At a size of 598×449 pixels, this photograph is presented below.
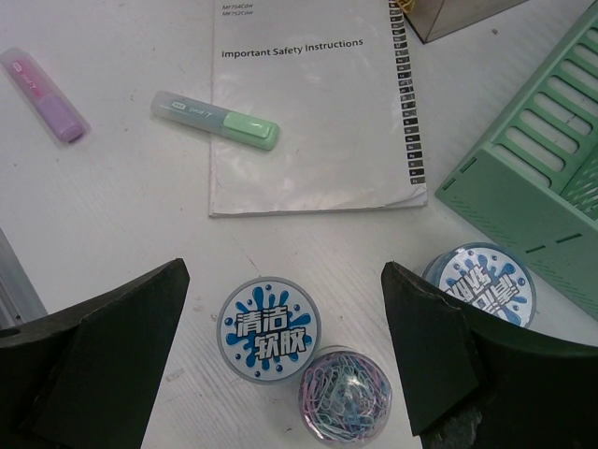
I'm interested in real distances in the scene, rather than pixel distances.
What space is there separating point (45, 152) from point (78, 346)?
0.325 metres

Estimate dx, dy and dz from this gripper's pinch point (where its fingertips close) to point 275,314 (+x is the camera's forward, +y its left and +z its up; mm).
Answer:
(74, 8, -35)

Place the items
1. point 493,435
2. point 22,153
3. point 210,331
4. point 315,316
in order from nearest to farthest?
point 493,435 → point 315,316 → point 210,331 → point 22,153

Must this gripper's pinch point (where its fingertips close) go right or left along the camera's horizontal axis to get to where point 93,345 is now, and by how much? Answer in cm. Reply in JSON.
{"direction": "left", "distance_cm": 4.1}

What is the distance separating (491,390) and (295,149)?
274 millimetres

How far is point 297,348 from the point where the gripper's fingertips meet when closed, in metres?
0.088

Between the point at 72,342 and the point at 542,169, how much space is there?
1.188 ft

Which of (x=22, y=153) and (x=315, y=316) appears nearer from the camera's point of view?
(x=315, y=316)

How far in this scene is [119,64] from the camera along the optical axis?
351 mm

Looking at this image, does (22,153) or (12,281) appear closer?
(12,281)

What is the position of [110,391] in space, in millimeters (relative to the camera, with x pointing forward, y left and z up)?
(91, 48, -41)

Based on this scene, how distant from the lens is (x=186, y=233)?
1.010ft

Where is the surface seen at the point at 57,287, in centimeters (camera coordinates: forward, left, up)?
(29.8, 19.9, -4.7)

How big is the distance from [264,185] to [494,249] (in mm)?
180

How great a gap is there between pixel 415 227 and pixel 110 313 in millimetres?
261

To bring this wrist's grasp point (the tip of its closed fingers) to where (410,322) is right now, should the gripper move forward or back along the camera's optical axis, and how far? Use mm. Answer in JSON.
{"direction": "back", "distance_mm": 35}

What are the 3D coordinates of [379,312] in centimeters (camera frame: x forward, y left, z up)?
(29.0, -6.4, -6.6)

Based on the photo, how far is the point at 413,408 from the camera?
0.112 metres

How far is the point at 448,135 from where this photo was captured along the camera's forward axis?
0.329 meters

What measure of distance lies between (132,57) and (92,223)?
168 millimetres

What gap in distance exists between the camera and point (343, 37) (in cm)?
34.2

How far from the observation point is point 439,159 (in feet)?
1.062

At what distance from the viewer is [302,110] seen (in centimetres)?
32.8

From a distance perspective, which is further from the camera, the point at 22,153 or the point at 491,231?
the point at 22,153

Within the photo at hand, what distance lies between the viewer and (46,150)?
1.080 feet

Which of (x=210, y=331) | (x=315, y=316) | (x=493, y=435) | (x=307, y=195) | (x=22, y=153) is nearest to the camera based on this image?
(x=493, y=435)

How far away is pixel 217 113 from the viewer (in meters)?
0.314
